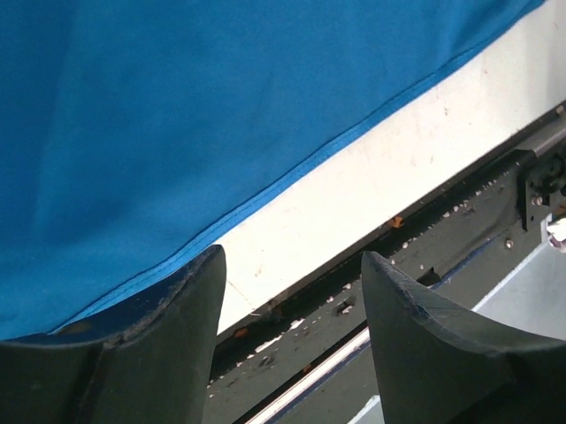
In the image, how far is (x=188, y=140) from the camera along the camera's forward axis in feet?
0.646

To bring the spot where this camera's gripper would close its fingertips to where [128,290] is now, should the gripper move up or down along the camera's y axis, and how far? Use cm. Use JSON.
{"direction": "down", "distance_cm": 2.2}

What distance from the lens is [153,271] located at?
201mm

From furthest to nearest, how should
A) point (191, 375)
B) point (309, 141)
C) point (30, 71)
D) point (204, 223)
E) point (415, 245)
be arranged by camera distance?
point (415, 245) > point (309, 141) > point (204, 223) > point (30, 71) > point (191, 375)

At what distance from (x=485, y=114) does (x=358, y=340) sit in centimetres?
22.4

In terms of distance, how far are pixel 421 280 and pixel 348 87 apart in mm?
183

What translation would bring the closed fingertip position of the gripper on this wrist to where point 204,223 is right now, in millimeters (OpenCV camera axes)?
(-46, -12, 62)

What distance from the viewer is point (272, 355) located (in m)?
0.258

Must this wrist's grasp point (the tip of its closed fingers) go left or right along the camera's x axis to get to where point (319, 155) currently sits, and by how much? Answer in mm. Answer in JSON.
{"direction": "right", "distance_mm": 20}

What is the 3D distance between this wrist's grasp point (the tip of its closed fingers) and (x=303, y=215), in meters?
0.100

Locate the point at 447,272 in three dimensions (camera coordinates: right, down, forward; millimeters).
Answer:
(152, 56, 346)

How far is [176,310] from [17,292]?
0.123 metres

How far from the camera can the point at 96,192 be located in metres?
0.179

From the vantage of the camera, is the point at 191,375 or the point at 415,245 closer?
the point at 191,375

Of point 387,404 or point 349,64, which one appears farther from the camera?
point 349,64

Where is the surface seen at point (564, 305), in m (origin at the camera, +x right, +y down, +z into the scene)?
(0.399, 0.132, 0.519)

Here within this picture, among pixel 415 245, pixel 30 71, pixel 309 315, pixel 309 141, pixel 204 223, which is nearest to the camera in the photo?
pixel 30 71

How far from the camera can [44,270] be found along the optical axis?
17.5 cm

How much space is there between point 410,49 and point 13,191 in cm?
25.1

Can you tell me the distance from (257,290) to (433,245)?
0.562 feet

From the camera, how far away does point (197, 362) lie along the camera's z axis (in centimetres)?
11.0

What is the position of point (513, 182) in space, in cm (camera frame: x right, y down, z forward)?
(23.2, -3.0, 37.3)

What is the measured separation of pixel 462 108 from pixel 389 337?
0.874 ft

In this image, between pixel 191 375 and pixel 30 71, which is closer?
pixel 191 375

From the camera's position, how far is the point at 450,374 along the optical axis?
6.3 centimetres

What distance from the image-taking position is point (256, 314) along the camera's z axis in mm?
246

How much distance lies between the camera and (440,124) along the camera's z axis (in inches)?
11.77
